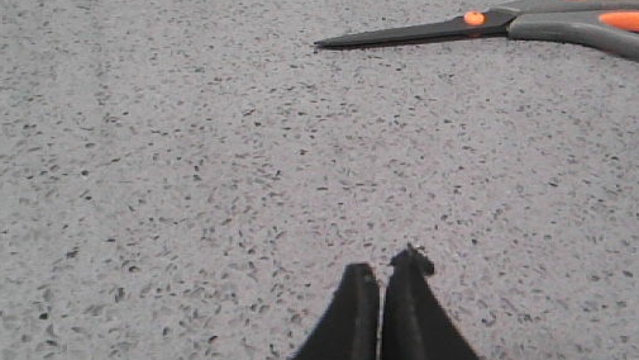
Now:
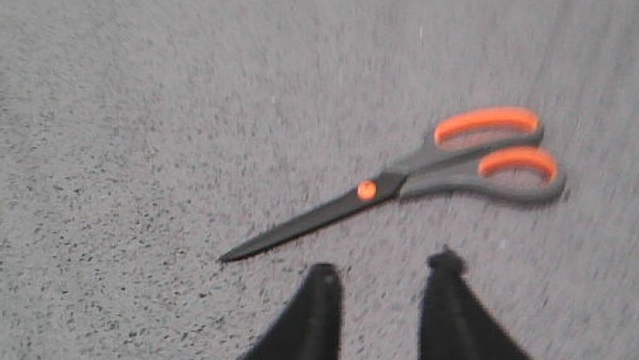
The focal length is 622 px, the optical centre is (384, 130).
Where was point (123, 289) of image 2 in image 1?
[211, 47]
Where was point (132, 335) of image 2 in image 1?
[217, 79]
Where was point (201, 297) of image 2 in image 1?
[293, 67]
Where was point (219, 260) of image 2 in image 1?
[313, 45]
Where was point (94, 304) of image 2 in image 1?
[180, 52]
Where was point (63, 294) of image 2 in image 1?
[149, 40]
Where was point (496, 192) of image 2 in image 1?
[616, 41]
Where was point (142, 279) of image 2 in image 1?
[232, 44]
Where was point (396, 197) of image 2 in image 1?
[504, 33]
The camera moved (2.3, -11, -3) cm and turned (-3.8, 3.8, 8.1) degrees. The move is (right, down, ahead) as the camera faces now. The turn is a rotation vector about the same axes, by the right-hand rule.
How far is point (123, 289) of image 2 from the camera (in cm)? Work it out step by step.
Same point in image 1: (211, 47)
Lens distortion: small
Corrected for the turn = (211, 47) rotated by (3.8, -3.8, -8.1) degrees = (150, 32)
Parallax in y = 32 - 289 = -257 px
Pixels from centre = 32 - 130 = -98 px
Depth = (focal length · move down - pixels from centre · move ahead) / parallax = (622 · (-11) - (-98) · (-3)) / (-257) = (-6842 - 294) / (-257) = -7136 / (-257) = 27.8 cm
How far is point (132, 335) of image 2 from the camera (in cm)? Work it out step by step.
Same point in image 1: (217, 79)
Lens distortion: small
Corrected for the turn = (217, 79) rotated by (3.8, -3.8, -8.1) degrees = (162, 64)
Parallax in y = 64 - 335 = -271 px
Pixels from centre = 64 - 130 = -66 px
Depth = (focal length · move down - pixels from centre · move ahead) / parallax = (622 · (-11) - (-66) · (-3)) / (-271) = (-6842 - 198) / (-271) = -7040 / (-271) = 26.0 cm
